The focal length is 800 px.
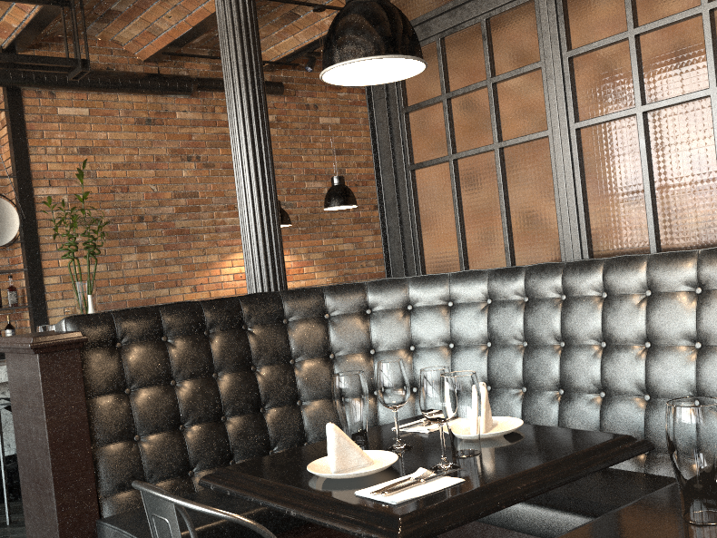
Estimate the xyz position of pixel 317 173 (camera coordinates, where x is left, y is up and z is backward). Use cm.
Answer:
(46, 106, -901)

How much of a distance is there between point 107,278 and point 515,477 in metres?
6.33

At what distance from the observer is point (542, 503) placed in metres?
2.38

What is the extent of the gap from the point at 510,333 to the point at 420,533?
1.64 metres

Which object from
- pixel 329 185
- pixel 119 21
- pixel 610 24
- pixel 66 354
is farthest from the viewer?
pixel 329 185

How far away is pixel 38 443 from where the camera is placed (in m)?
2.81

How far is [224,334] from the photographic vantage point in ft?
10.7

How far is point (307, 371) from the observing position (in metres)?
3.38

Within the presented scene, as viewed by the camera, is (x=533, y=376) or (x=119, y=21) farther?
(x=119, y=21)

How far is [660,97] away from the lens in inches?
121

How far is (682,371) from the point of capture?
2.52 meters

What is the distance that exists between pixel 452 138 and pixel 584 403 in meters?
1.67

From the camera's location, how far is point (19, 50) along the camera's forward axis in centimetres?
714

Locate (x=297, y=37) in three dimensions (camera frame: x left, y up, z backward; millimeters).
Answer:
(590, 2235, -7838)

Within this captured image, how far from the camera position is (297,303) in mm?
3432

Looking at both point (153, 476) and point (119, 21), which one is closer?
point (153, 476)

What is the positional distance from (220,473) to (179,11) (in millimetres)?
5506

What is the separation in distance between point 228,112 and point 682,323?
2.40 metres

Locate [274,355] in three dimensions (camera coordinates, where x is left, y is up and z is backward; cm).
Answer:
(35, -36, -335)

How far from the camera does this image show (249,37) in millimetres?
3946

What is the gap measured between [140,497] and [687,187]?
233cm

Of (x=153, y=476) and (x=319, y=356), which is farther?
(x=319, y=356)

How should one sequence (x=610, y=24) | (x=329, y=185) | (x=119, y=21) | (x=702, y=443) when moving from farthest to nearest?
(x=329, y=185) → (x=119, y=21) → (x=610, y=24) → (x=702, y=443)
